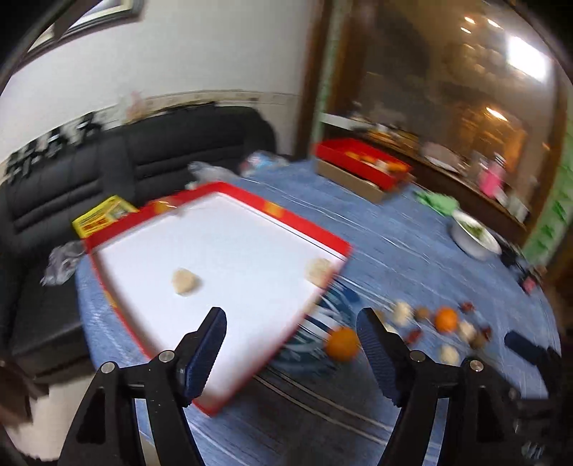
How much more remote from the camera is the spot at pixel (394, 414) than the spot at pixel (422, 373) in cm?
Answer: 8.8
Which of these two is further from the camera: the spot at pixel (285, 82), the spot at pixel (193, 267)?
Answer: spot at pixel (285, 82)
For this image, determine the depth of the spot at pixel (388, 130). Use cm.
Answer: 95.6
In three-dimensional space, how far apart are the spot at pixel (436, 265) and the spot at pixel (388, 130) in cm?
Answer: 96.0
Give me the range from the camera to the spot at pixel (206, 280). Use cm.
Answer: 23.2
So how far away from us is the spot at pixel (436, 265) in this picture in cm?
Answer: 33.5
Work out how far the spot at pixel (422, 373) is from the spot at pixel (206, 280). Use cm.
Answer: 22.1
